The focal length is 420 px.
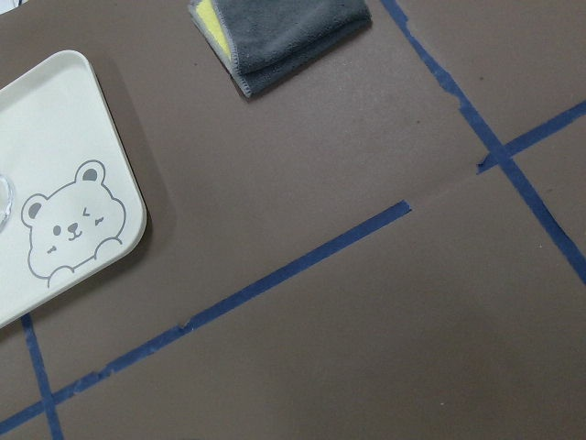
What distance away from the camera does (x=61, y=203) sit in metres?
0.381

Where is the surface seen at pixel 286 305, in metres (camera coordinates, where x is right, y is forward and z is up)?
(-0.006, 0.311, -0.064)

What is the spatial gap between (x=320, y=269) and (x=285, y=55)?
176 mm

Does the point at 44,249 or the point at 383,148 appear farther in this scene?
the point at 44,249

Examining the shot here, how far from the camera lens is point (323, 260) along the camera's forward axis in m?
0.311

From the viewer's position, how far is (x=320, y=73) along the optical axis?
348 mm

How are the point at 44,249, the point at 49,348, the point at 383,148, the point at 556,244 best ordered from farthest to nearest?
the point at 44,249 > the point at 49,348 > the point at 383,148 > the point at 556,244

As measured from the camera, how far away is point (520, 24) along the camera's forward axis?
316mm

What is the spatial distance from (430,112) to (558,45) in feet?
0.331

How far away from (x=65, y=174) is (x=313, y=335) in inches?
10.63

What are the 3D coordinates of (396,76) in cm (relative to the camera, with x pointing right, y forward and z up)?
(8.0, 33.1, 11.1)

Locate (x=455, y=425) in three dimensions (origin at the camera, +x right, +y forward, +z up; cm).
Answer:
(10.2, 26.6, -13.0)

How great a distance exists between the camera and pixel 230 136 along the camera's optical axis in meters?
0.356

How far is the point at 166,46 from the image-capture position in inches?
15.60

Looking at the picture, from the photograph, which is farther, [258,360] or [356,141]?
[356,141]

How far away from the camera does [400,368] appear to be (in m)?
0.282

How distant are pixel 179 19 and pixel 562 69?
1.072 feet

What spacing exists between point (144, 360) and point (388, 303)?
19.2cm

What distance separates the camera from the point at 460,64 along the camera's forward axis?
320mm

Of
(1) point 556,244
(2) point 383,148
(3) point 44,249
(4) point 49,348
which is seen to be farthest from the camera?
(3) point 44,249

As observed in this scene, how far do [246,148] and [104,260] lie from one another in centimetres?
14.6

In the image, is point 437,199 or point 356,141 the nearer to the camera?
point 437,199

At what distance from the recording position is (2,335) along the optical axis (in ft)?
1.201
